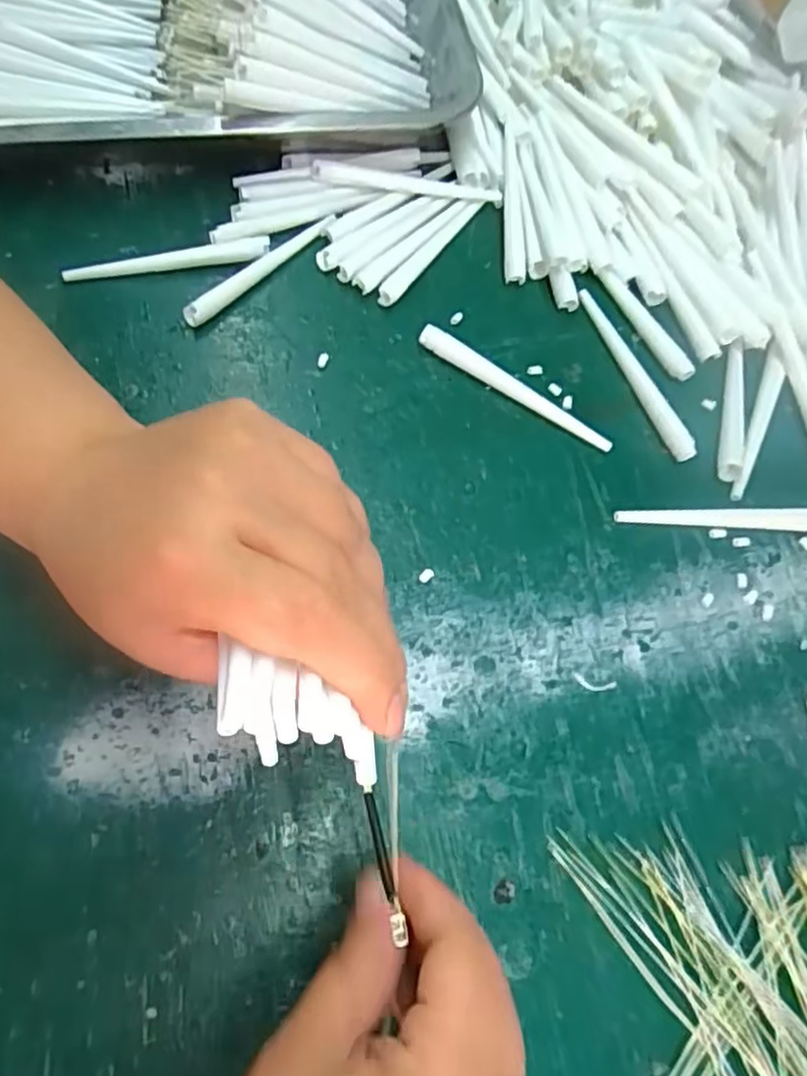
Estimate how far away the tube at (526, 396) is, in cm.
35.6
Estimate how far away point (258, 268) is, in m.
0.370
